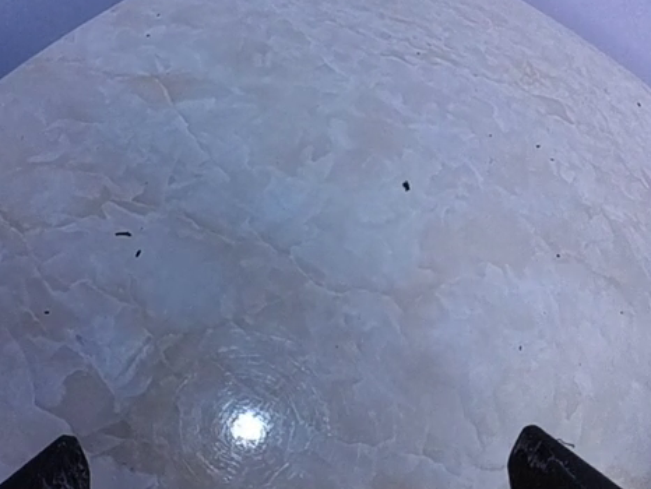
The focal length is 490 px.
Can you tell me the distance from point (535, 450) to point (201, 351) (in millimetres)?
153

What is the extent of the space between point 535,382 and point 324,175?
0.163 m

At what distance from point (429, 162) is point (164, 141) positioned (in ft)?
0.529

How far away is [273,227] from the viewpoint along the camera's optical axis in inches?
9.82

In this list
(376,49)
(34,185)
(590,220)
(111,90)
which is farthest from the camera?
(376,49)

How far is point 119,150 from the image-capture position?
0.249m

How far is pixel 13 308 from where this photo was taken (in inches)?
7.49

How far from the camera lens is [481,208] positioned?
29.5 centimetres

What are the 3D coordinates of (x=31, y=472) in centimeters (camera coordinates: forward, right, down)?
(7.4, -5.3, 4.3)

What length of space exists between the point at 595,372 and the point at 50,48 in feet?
1.310

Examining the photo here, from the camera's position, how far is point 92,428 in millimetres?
177

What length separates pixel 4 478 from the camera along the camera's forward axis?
154mm

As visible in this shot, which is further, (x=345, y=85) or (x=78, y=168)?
(x=345, y=85)

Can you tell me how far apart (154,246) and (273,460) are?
113mm

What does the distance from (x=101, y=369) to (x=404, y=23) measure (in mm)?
353

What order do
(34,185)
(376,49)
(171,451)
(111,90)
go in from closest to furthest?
(171,451) < (34,185) < (111,90) < (376,49)

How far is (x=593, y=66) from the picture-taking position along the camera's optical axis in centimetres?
45.8

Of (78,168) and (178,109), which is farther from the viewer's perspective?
(178,109)

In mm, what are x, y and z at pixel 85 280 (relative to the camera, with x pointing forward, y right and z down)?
(208, -109, 17)

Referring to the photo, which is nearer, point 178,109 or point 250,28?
point 178,109

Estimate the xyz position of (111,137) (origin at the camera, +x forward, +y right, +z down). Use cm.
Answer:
(25.2, -11.9, -5.9)

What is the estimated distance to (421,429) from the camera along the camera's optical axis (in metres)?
0.214

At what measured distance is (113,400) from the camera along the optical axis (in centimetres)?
18.5
